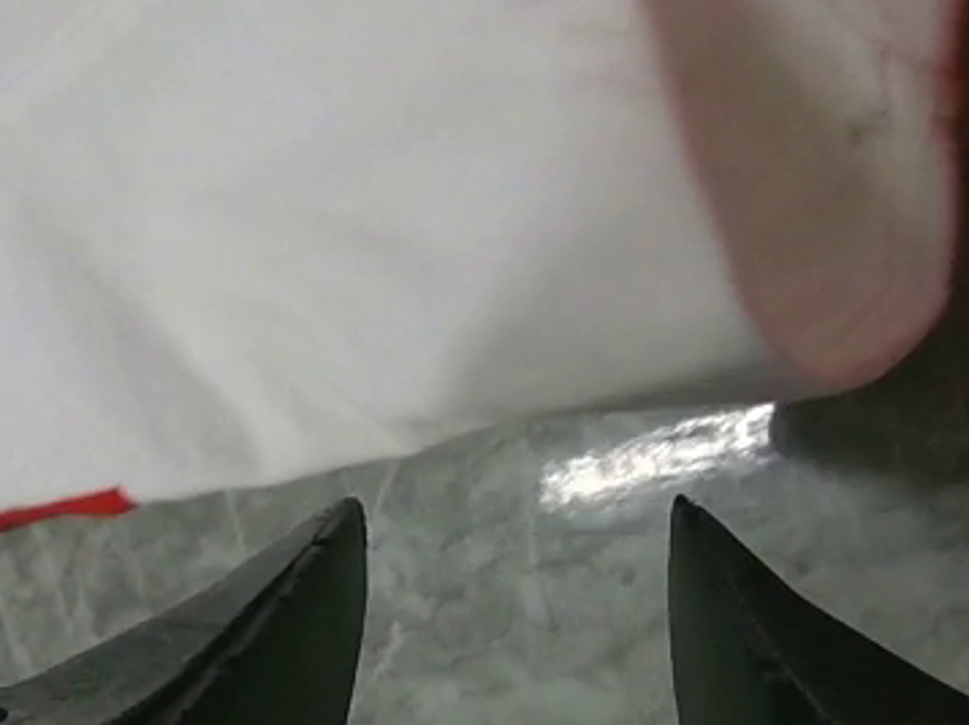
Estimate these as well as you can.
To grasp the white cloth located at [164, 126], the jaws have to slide left.
